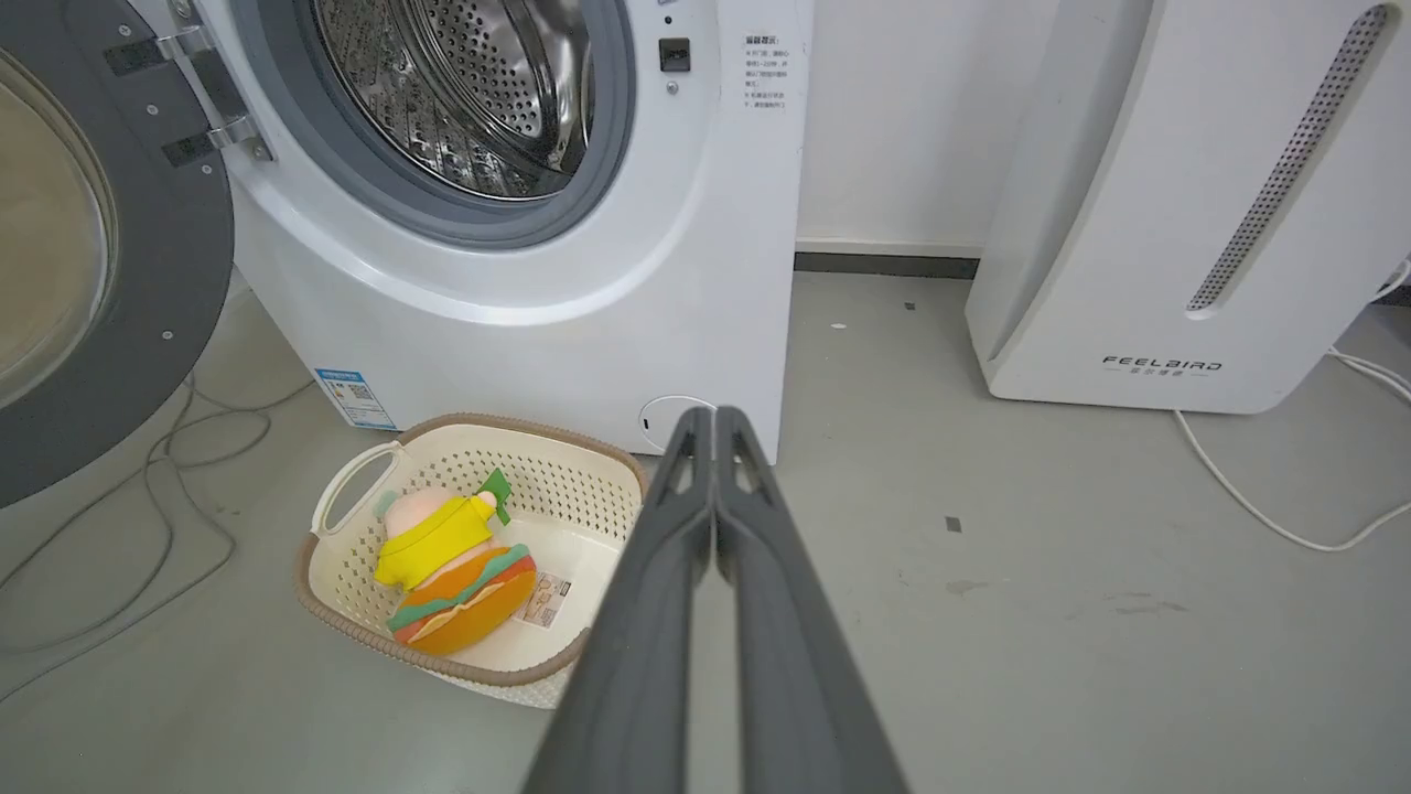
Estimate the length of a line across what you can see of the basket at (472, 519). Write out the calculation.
True size ≈ 25.4 cm
Edges: (413, 664), (513, 420)
Size in the image = √((513 - 413)² + (664 - 420)²) = 264 px
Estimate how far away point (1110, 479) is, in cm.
67.5
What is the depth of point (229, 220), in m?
0.492
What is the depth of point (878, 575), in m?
0.606
